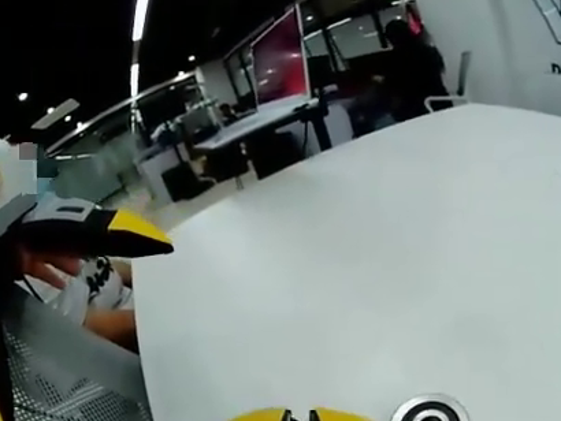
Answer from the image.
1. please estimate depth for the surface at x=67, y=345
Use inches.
7.0 in.
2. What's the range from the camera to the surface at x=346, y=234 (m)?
Its depth is about 0.305 m.
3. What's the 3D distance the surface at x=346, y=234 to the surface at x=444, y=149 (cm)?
31.7 cm or so.
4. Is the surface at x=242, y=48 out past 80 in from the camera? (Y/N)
Y
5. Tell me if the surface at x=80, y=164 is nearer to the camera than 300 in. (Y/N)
Y
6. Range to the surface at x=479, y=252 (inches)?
I'd estimate 8.3 in.
